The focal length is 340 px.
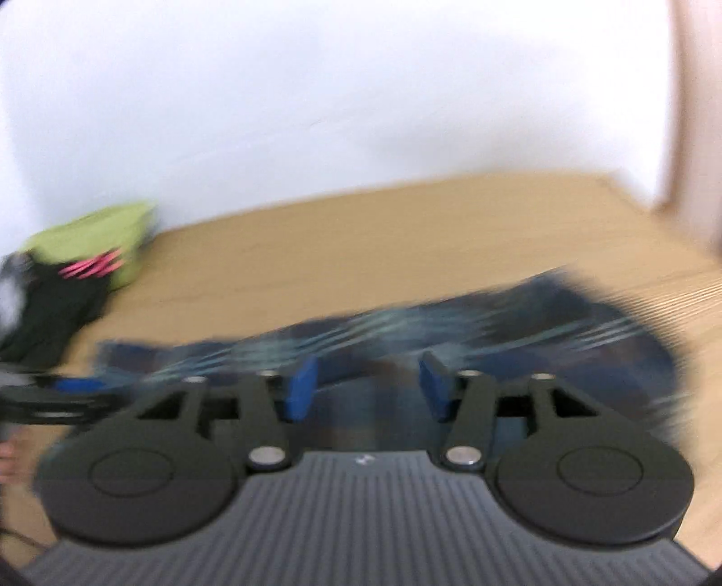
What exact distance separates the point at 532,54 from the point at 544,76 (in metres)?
0.06

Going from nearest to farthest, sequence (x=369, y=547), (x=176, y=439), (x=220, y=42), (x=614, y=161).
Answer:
(x=369, y=547) → (x=176, y=439) → (x=220, y=42) → (x=614, y=161)

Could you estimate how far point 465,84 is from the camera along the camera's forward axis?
0.60 meters

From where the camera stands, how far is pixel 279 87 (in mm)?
584

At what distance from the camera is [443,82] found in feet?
1.95

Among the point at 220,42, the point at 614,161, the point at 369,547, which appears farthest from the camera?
the point at 614,161

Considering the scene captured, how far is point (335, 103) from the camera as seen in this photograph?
0.62 m

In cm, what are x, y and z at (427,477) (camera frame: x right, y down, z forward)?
(1.1, 3.1, 5.5)

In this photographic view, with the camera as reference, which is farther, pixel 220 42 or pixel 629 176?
pixel 629 176

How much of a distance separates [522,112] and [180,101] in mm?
790

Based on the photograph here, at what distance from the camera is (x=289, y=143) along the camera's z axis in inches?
26.10

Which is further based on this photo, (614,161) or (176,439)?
(614,161)

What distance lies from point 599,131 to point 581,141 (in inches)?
2.94

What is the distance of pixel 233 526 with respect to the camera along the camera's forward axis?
4.2 cm

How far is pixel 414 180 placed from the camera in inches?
28.83

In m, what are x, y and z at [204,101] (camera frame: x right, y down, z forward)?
(-0.364, -0.457, 0.577)

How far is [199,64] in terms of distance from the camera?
518mm

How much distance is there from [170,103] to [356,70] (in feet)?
1.41

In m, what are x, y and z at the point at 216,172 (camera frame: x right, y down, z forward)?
(-0.357, -0.316, 0.683)

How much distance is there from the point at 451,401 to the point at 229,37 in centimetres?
78.6

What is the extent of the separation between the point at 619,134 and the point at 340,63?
757mm

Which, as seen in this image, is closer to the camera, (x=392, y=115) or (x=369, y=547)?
(x=369, y=547)

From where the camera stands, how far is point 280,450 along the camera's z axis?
63 mm
